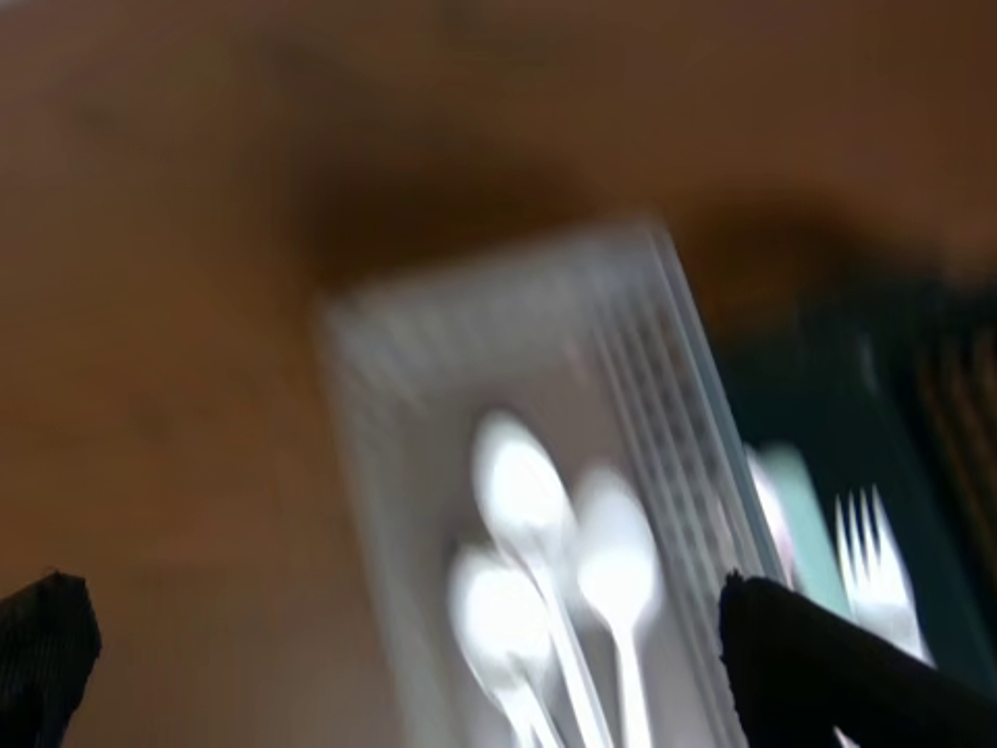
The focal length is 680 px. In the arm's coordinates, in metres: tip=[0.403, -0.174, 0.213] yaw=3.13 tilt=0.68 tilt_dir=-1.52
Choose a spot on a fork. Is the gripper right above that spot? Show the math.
Fork: pixel (881, 601)
Going straight down, the gripper lands at: (420, 553)
Offset right in the image: about 0.201 m
Offset up in the image: about -0.019 m
Image right, in the arm's axes = (cos(yaw), sin(yaw)) = (cos(3.13), sin(3.13)) = (-1.000, 0.012)
Image up, in the arm's axes = (-sin(yaw), cos(yaw)) = (-0.012, -1.000)
Move = offset right * image right + offset up * image up = 0.201 * (-1.000, 0.012) + (-0.019) * (-0.012, -1.000) = (-0.201, 0.021) m
Goal = tip + move = (0.403, -0.174) + (-0.201, 0.021) = (0.202, -0.153) m
Distance to move = sqrt((-0.201)^2 + 0.021^2) = 0.202 m
Lined up (within 0.02 m)? 0.202 >= 0.02, so no
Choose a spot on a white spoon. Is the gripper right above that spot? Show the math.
White spoon: pixel (516, 481)
Going straight down, the gripper lands at: (420, 553)
Offset right in the image: about 0.045 m
Offset up in the image: about 0.034 m
Image right, in the arm's axes = (cos(yaw), sin(yaw)) = (cos(3.13), sin(3.13)) = (-1.000, 0.012)
Image up, in the arm's axes = (-sin(yaw), cos(yaw)) = (-0.012, -1.000)
Move = offset right * image right + offset up * image up = 0.045 * (-1.000, 0.012) + 0.034 * (-0.012, -1.000) = (-0.045, -0.033) m
Goal = tip + move = (0.403, -0.174) + (-0.045, -0.033) = (0.358, -0.207) m
Distance to move = sqrt((-0.045)^2 + (-0.033)^2) = 0.056 m
Lined up (within 0.02 m)? 0.056 >= 0.02, so no
